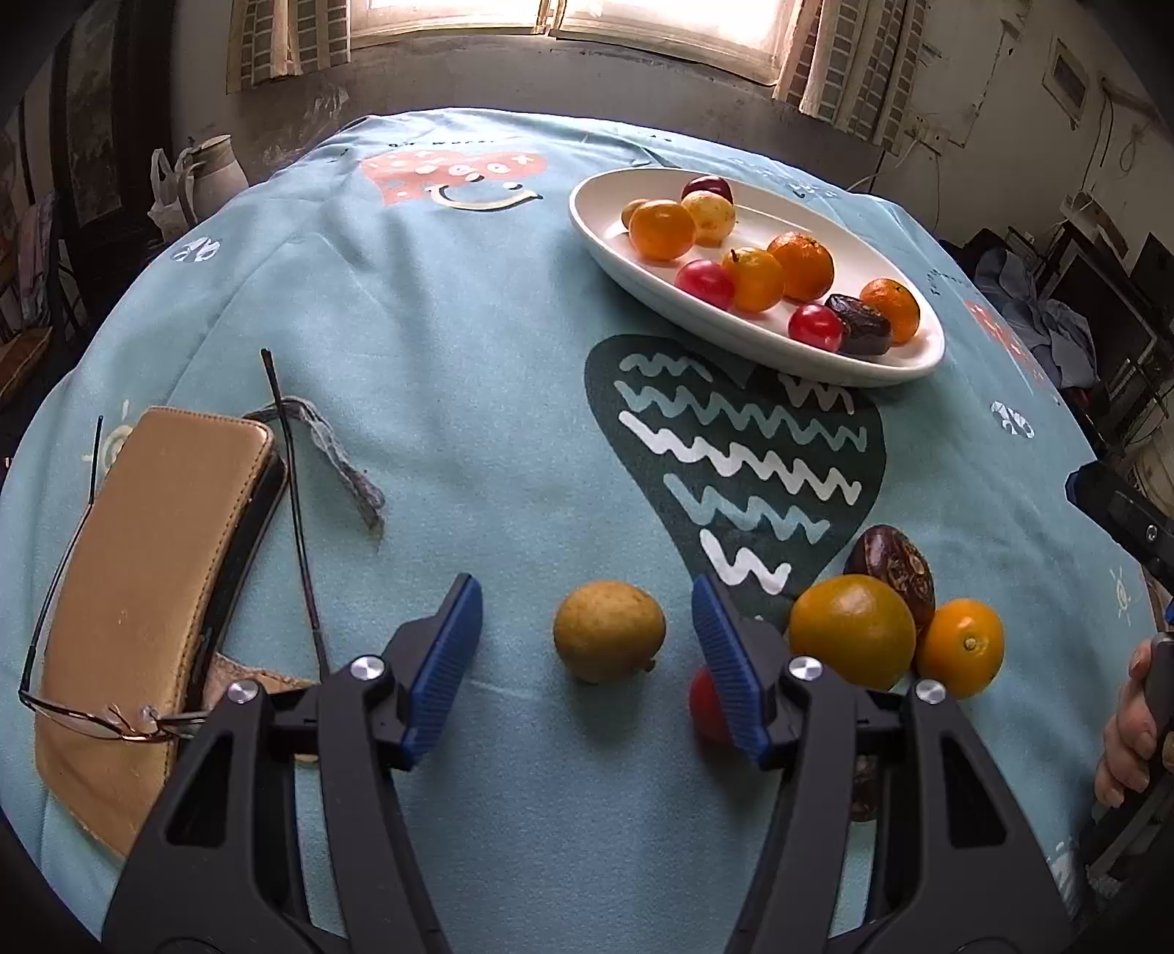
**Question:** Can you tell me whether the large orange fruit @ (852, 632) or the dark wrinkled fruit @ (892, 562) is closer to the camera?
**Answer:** the large orange fruit

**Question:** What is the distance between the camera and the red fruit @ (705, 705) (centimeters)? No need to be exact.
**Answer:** 10 cm

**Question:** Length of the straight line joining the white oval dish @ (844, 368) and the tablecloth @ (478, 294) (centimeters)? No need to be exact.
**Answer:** 17 cm

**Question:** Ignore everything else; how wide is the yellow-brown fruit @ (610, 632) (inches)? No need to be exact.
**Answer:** 1 in

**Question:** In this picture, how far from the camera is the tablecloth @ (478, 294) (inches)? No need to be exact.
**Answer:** 8 in

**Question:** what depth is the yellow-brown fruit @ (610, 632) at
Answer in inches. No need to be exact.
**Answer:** 4 in

